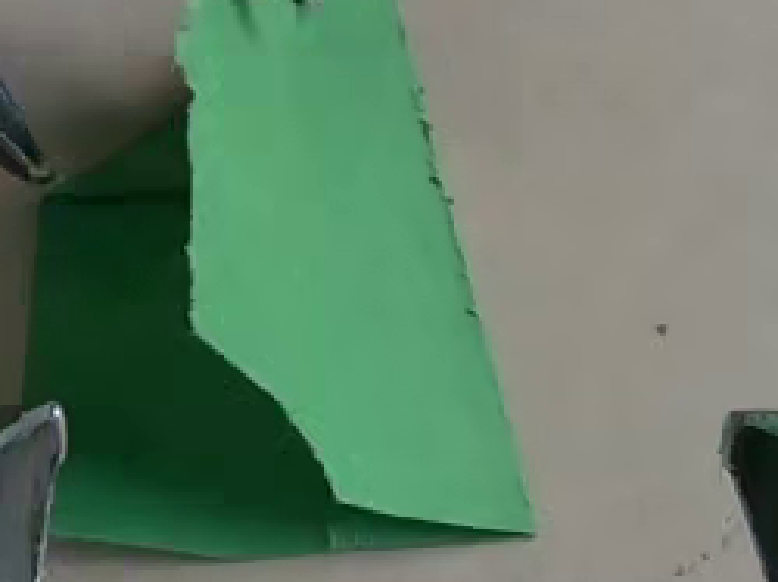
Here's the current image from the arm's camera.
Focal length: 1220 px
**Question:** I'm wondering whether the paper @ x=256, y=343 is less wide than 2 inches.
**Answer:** No.

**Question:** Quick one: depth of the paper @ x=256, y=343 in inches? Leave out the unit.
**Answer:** 6.6

